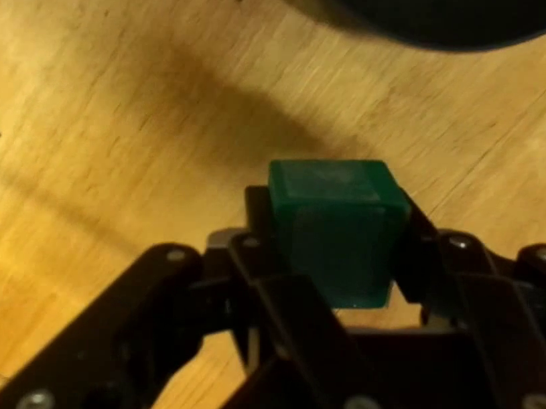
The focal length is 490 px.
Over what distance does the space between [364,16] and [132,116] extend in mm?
131

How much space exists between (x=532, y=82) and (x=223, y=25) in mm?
174

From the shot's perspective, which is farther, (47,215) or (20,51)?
(47,215)

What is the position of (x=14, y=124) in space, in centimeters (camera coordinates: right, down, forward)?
(-13.7, -4.3, 25.0)

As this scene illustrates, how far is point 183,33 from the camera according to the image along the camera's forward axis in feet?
0.80

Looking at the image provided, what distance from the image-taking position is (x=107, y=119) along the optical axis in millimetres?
256

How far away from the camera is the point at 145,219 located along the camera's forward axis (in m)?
0.28

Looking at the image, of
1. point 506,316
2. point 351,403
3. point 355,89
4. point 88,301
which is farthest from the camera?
point 88,301

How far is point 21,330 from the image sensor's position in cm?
29.7

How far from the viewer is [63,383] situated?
0.266 feet

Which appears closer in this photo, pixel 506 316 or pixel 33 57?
pixel 506 316

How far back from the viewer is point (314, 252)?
0.15m

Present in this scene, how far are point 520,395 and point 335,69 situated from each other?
0.21m

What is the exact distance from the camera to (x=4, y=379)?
0.31 metres

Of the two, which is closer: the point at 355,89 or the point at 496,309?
the point at 496,309

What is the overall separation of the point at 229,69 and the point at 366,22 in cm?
8.6

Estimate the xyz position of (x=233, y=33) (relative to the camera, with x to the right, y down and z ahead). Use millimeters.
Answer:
(-20, -88, 248)

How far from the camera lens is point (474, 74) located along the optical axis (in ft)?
0.90

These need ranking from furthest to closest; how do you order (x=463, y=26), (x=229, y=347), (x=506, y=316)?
(x=229, y=347) → (x=463, y=26) → (x=506, y=316)

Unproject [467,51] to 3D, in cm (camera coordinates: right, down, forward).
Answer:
(8.3, -6.6, 21.4)

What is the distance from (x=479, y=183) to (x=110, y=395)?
0.27 metres

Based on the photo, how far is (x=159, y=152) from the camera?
0.874ft

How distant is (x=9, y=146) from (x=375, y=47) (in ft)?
0.67
